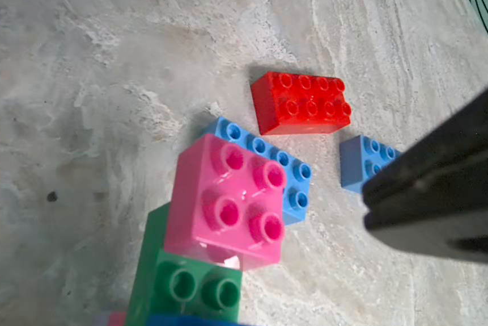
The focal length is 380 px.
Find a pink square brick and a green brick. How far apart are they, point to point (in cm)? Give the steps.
Pink square brick: pixel (226, 227), depth ~ 10.2 cm
Green brick: pixel (177, 284), depth ~ 10.5 cm
Offset in the image plane ~ 2.1 cm
Depth offset = 10.5 - 10.2 = 0.3 cm
Distance = sqrt(offset in the image plane**2 + depth offset**2) = sqrt(2.1**2 + 0.3**2) = 2.1 cm
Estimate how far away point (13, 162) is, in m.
0.154
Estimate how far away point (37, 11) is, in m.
0.178
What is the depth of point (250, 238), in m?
0.107
